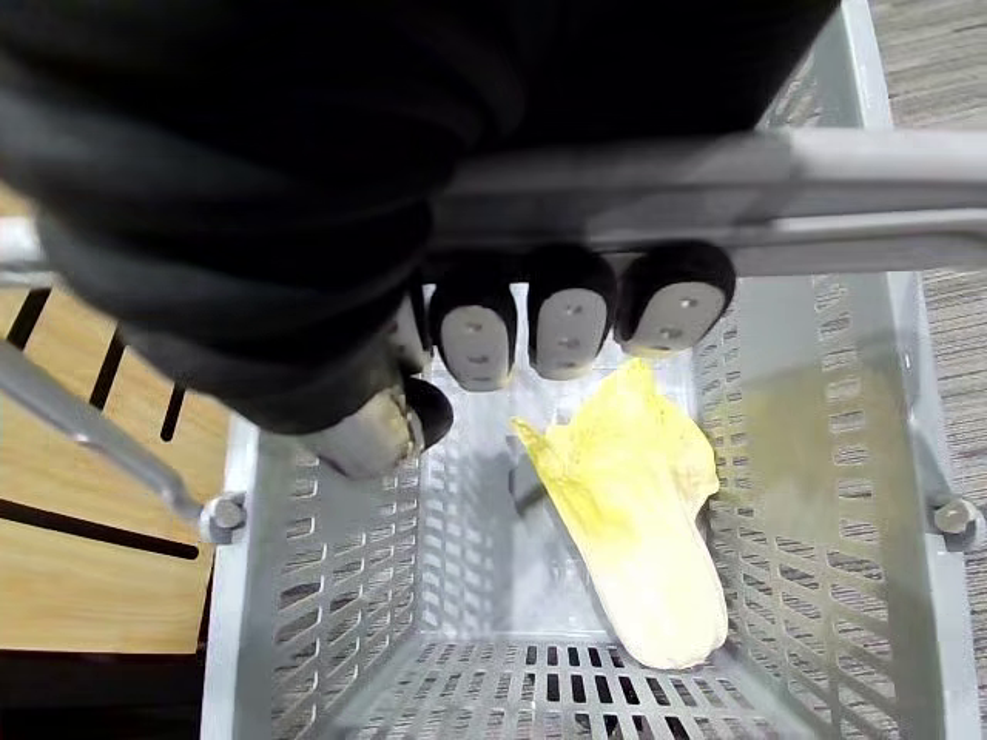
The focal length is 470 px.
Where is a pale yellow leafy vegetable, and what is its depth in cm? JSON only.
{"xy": [628, 470], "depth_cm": 28.2}
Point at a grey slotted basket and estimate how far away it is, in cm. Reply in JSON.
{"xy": [420, 605], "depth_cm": 32.2}
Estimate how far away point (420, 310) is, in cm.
8.4
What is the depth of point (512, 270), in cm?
8.9
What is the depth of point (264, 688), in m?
0.175
